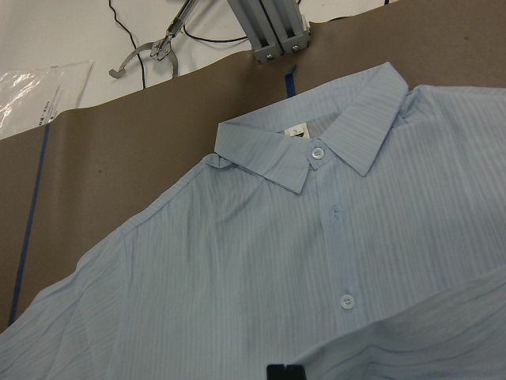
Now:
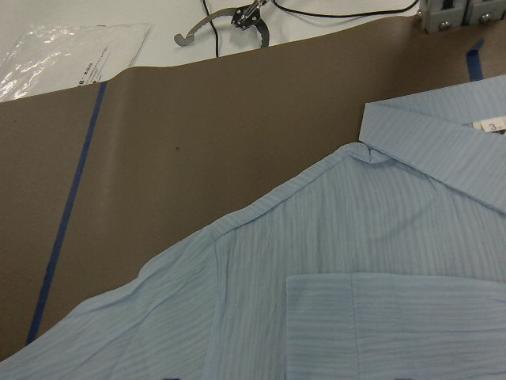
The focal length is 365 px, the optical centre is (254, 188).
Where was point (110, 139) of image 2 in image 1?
[54, 170]
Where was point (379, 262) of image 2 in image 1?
[223, 237]
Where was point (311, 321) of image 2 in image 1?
[182, 282]
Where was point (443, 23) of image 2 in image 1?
[268, 55]
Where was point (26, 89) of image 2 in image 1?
[0, 130]
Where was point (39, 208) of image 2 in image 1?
[9, 229]
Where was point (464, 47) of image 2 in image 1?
[284, 72]
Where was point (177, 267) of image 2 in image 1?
[101, 259]
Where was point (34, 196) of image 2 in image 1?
[5, 221]
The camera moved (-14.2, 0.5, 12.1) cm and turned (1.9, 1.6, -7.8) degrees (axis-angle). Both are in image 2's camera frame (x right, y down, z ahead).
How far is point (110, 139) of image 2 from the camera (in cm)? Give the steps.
Same point in image 1: (54, 170)
Lens distortion: small
Without the rotation = (54, 170) rotated by (-1.9, -1.6, 7.8) degrees = (45, 154)
Disparity in x = 45 - 110 = -65 px
Pixels from centre = 45 - 254 = -209 px
Depth = (focal length * move right - pixels from centre * move ahead) / disparity = (365 * (-14.2) - (-209) * 12.1) / (-65) = (-5183 - (-2528.9)) / (-65) = -2654.1 / (-65) = 40.8 cm
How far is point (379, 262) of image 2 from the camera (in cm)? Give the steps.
Same point in image 1: (223, 237)
Lens distortion: small
Without the rotation = (223, 237) rotated by (-1.9, -1.6, 7.8) degrees = (205, 244)
Disparity in x = 205 - 379 = -174 px
Pixels from centre = 205 - 254 = -49 px
Depth = (focal length * move right - pixels from centre * move ahead) / disparity = (365 * (-14.2) - (-49) * 12.1) / (-174) = (-5183 - (-592.9)) / (-174) = -4590.1 / (-174) = 26.4 cm
